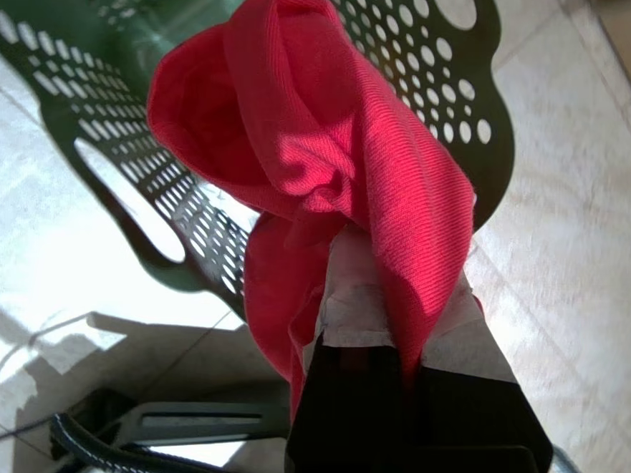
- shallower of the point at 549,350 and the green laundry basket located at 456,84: the green laundry basket located at 456,84
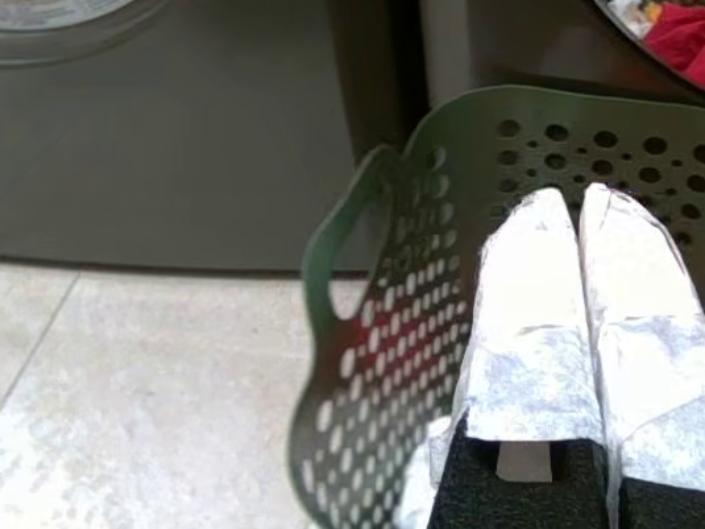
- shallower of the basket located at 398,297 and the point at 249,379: the basket located at 398,297
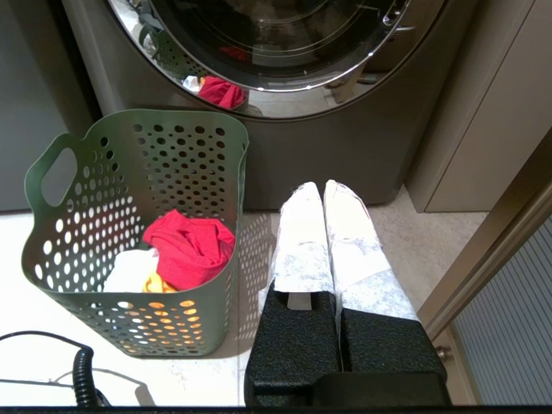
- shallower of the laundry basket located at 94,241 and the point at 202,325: the point at 202,325
